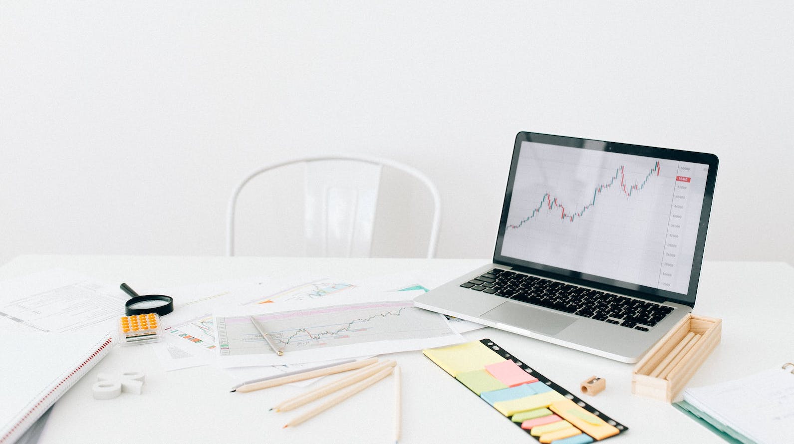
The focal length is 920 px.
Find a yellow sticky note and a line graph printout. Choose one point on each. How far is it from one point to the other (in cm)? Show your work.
Yellow sticky note: pixel (463, 357), depth ≈ 102.3 cm
Line graph printout: pixel (330, 332), depth ≈ 107.0 cm
Difference in the image plane ≈ 15.4 cm
Depth difference = 107.0 - 102.3 = 4.7 cm
Straight-line distance = sqrt(difference in the image plane^2 + depth difference^2) = sqrt(15.4^2 + 4.7^2) = 16.1 cm
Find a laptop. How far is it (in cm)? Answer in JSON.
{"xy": [591, 246], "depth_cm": 122.7}
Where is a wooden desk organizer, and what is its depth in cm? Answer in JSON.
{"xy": [675, 358], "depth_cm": 99.4}
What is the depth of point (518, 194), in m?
1.294
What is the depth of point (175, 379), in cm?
97.1
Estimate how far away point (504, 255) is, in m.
1.299
